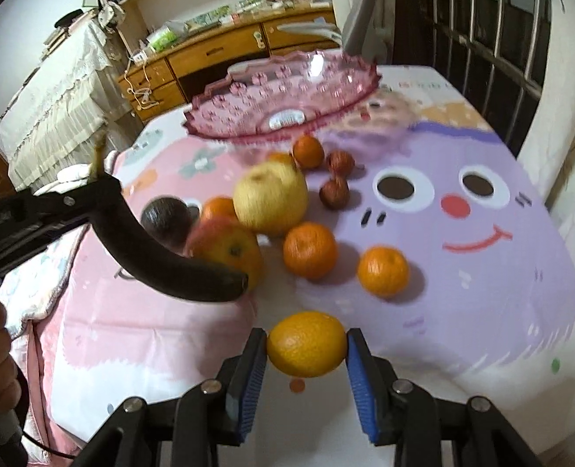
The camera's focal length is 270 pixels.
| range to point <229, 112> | 16 inches. |
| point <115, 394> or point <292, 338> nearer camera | Point <292, 338>. |
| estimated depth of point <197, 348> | 9 inches. |
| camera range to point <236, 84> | 16 inches. |
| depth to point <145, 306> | 10 inches. |
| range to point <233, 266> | 8 inches. |
